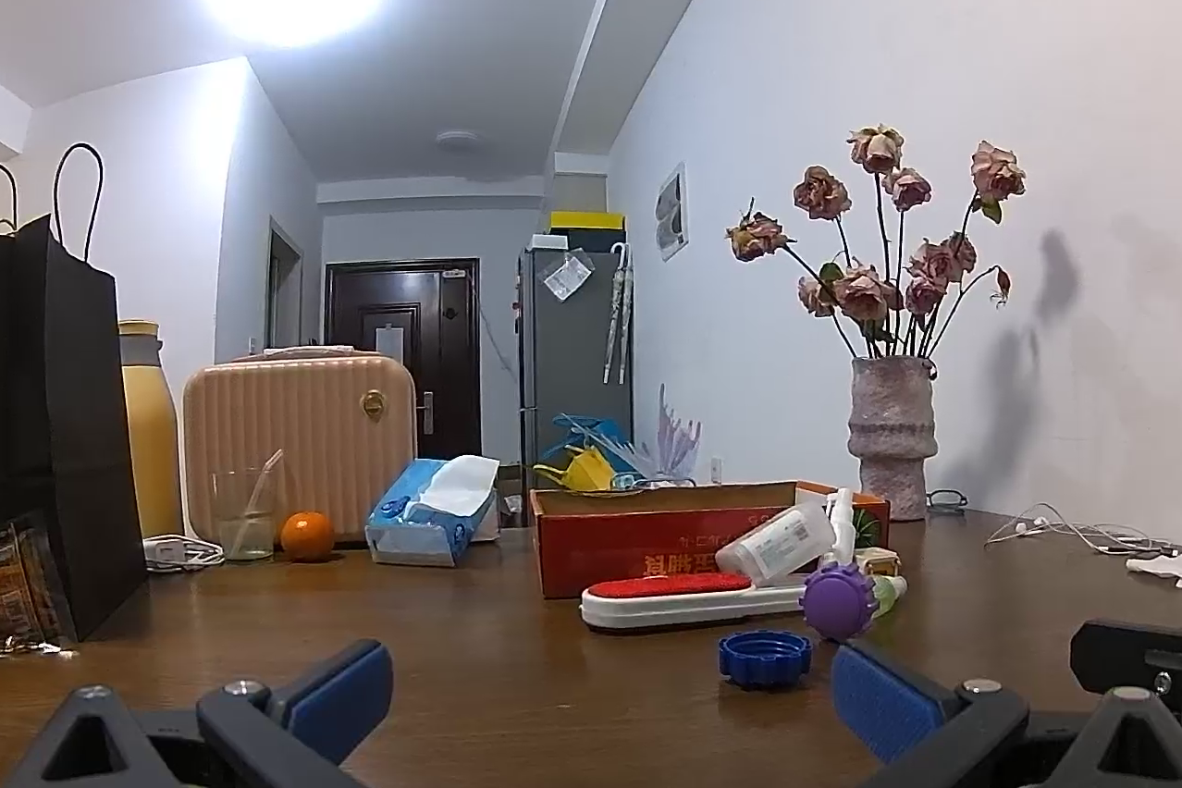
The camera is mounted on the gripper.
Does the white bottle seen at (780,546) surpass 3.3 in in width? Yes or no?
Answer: No.
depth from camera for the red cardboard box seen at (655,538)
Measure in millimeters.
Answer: 587
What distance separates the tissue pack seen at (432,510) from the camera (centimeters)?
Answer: 69.2
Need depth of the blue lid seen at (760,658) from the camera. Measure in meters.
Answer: 0.361
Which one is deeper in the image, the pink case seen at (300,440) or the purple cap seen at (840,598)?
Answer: pink case
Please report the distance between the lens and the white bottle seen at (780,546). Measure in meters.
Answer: 0.525
